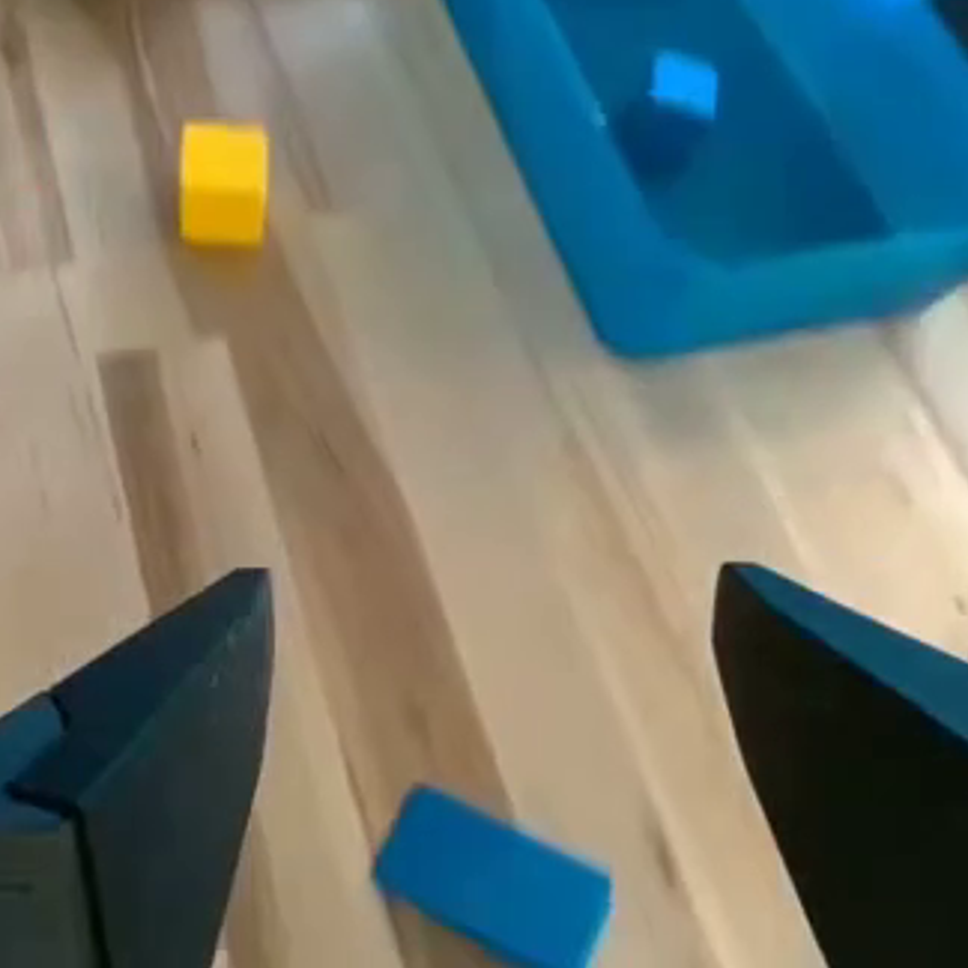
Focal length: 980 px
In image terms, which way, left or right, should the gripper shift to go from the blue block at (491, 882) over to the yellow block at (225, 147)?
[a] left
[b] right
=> a
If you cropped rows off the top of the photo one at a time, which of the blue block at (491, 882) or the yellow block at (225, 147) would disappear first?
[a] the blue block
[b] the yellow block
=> b
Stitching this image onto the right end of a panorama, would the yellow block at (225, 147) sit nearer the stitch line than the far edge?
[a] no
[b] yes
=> b
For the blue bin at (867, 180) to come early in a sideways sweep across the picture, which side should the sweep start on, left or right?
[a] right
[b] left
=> a
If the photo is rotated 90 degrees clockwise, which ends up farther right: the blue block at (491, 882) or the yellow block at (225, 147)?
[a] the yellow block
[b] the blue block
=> a
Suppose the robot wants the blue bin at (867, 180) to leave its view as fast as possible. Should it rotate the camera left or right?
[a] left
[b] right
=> a
